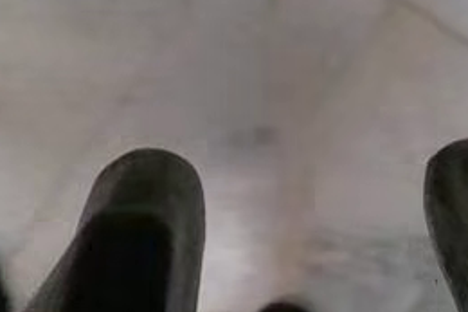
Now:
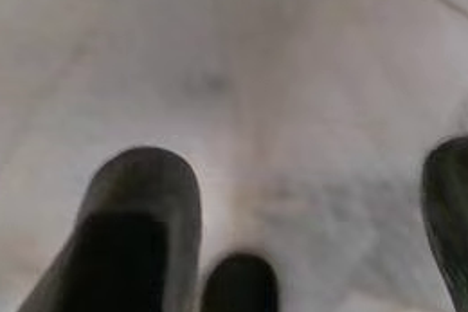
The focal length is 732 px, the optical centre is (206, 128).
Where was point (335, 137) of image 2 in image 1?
[378, 190]
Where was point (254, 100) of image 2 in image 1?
[298, 151]
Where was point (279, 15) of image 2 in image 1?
[324, 68]
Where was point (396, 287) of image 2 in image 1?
out of view
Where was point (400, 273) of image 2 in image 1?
out of view
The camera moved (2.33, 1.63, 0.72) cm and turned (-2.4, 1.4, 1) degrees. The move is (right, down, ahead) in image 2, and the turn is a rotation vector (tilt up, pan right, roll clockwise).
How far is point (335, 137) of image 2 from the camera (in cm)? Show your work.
Match in image 1: (378, 190)
Lens distortion: small
Corrected for the turn = (378, 190) rotated by (2.4, -1.4, -1) degrees = (360, 156)
Disparity in x = 360 - 335 = 25 px
Pixels from centre = 360 - 206 = 154 px
Depth = (focal length × move right - pixels from centre × move ahead) / disparity = (732 × 2.33 - 154 × 0.72) / 25 = (1705.56 - 110.88) / 25 = 1594.68 / 25 = 63.8 cm
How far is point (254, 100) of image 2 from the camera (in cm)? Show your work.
Match in image 1: (298, 151)
Lens distortion: small
Corrected for the turn = (298, 151) rotated by (2.4, -1.4, -1) degrees = (280, 119)
Disparity in x = 280 - 254 = 26 px
Pixels from centre = 280 - 206 = 74 px
Depth = (focal length × move right - pixels from centre × move ahead) / disparity = (732 × 2.33 - 74 × 0.72) / 26 = (1705.56 - 53.28) / 26 = 1652.28 / 26 = 63.5 cm
